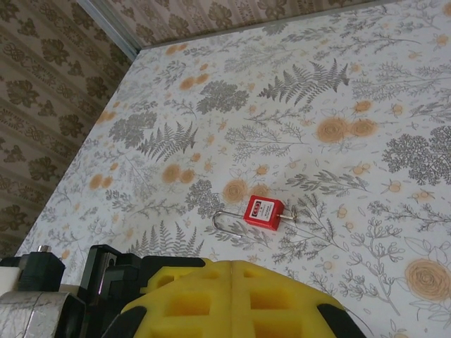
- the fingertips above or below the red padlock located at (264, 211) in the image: below
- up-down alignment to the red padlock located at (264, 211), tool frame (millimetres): down 138
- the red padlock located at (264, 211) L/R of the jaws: right
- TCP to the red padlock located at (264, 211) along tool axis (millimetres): 242
